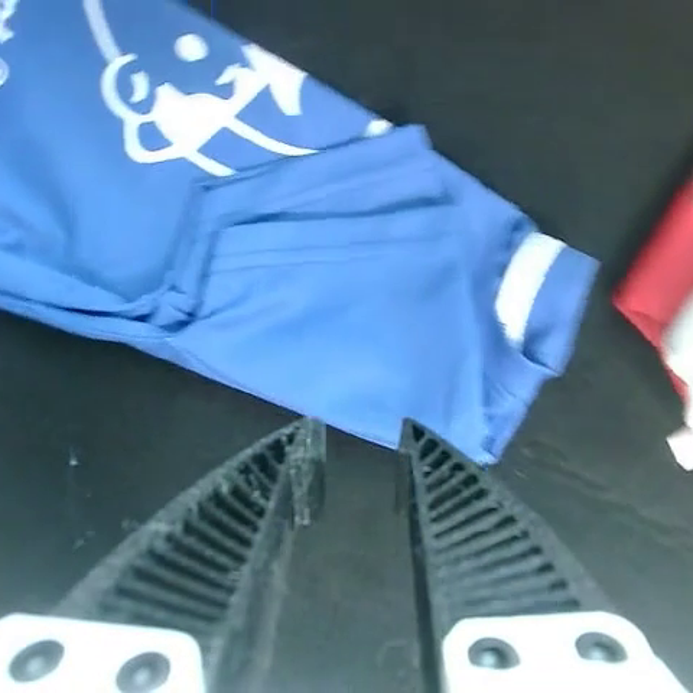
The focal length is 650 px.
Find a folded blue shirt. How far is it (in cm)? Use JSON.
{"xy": [250, 217], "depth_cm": 28.1}
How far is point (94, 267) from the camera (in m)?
0.277
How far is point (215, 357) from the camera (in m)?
0.274
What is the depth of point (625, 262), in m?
0.297
